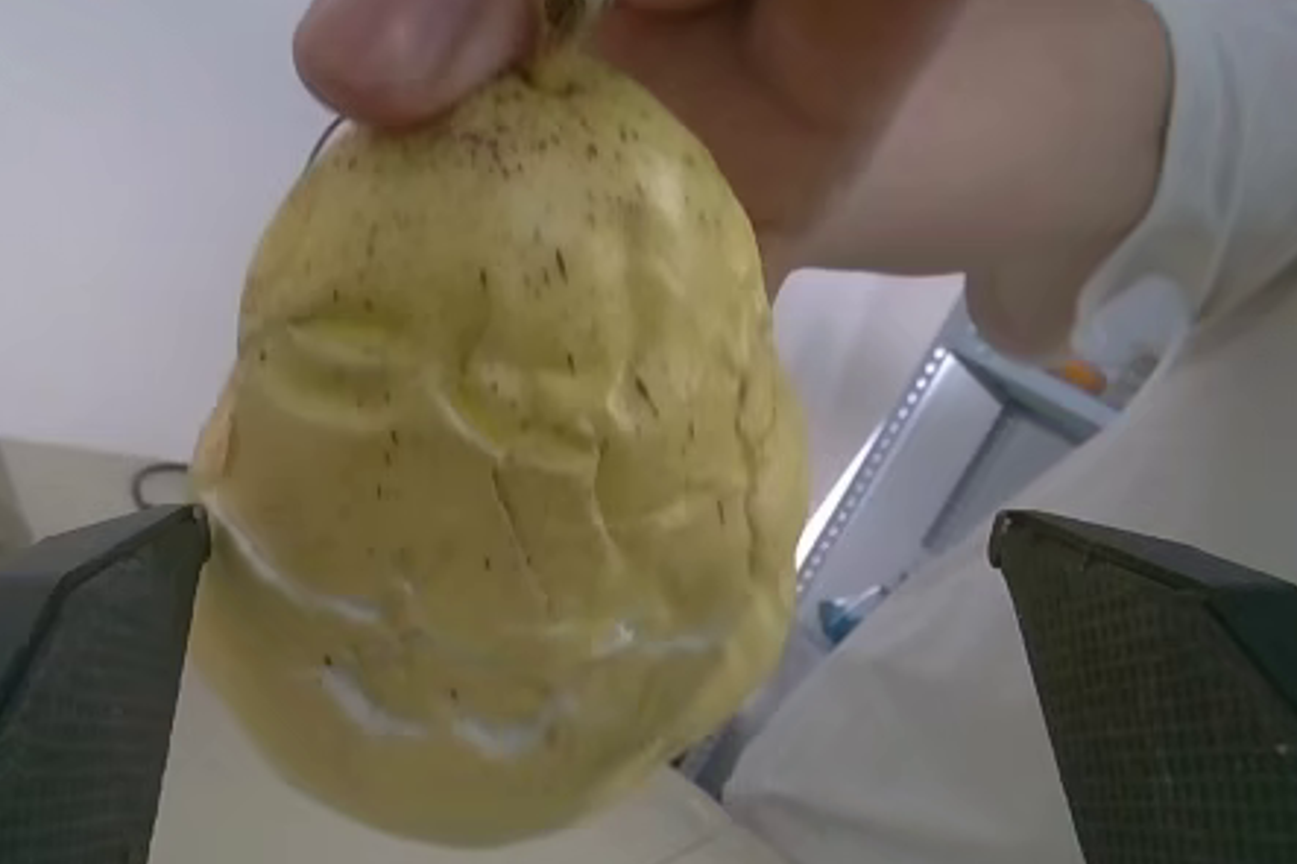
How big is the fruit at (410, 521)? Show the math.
True size ≈ 6.1 cm
Opposite edges: (209, 678), (757, 252)
Size in the image = √((757 - 209)² + (678 - 252)²) = 694 px
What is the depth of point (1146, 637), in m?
0.083
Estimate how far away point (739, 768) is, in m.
0.796
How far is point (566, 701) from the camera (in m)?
0.099
